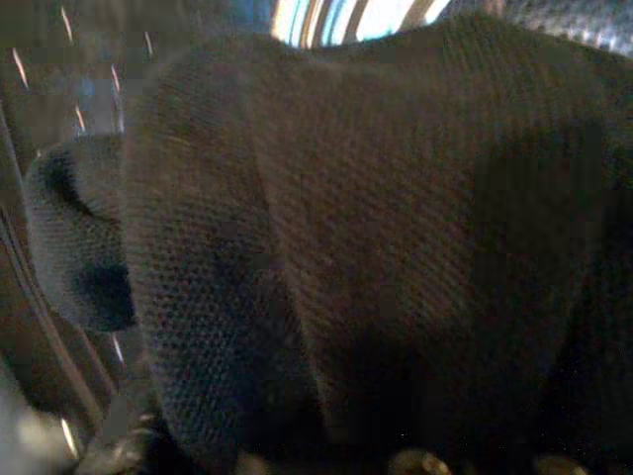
I want to know how far the spot at pixel column 322, row 438 is from the camera. In m, please. A rough figure will do. Reply in plain English.

It's roughly 0.06 m from the lens.

If I'm looking through this camera, how far away is the spot at pixel column 176, row 395? In m, please. A rough figure will do. Reply in plain English.

Roughly 0.06 m from the viewpoint.

Checking: how far is the spot at pixel column 339, row 20 from my camera right now? In m, please. A rough figure will do. Reply in plain English.

Approximately 0.47 m.

For this image, determine the depth of the spot at pixel column 24, row 86. In m, please. A rough figure will do. Reply in plain English.

Maybe 0.27 m.

